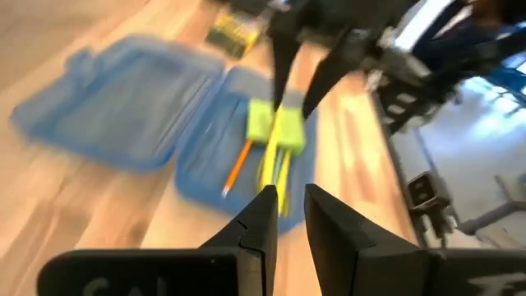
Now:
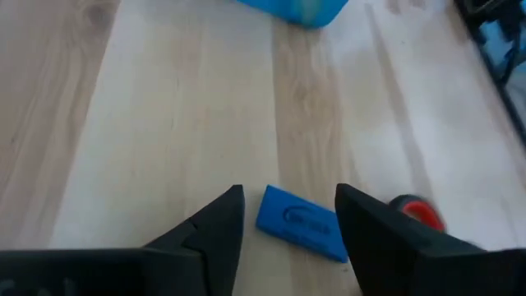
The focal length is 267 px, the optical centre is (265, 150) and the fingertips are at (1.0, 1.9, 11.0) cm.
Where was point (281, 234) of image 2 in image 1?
out of view
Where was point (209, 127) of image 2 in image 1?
out of view
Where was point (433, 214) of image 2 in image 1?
out of view
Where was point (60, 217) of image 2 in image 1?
out of view
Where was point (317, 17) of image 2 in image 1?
[288, 219]
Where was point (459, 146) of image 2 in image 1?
out of view
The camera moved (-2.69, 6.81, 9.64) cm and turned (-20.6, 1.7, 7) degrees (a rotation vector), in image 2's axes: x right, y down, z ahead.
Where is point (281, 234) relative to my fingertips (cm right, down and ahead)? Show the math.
In image 1: out of view, so can't triangulate
Depth ≈ 12.0 cm
Right of the camera = (x − centre x) × depth / focal length = (281 − 265) × 12.0 / 267 = 0.7 cm
Down from the camera = (y − centre y) × depth / focal length = (234 − 150) × 12.0 / 267 = 3.8 cm
From the fingertips = (right, down, depth) − fingertips = (0.7, 3.8, 12.0) − (1.0, 1.9, 11.0) = (-0.3, 1.9, 1.0) cm
Between the fingers? no
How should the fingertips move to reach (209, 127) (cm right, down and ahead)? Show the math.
In image 1: out of view, so can't triangulate
Depth ≈ 13.3 cm
Right of the camera = (x − centre x) × depth / focal length = (209 − 265) × 13.3 / 267 = -2.8 cm
Down from the camera = (y − centre y) × depth / focal length = (127 − 150) × 13.3 / 267 = -1.1 cm
From the fingertips = (right, down, depth) − fingertips = (-2.8, -1.1, 13.3) − (1.0, 1.9, 11.0) = (-3.8, -3.0, 2.3) cm
Between the fingers? no
